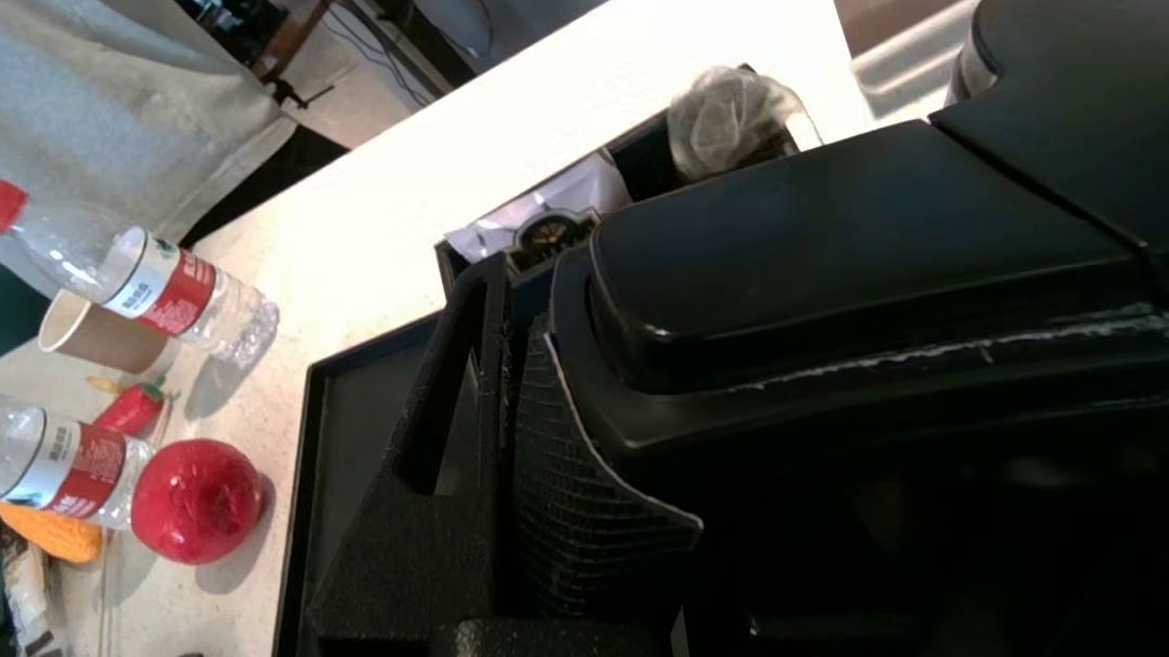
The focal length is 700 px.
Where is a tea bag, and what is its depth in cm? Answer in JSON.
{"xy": [727, 120], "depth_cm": 26.1}
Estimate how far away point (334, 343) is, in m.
0.510
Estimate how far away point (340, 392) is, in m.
0.475
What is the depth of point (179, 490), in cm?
42.6
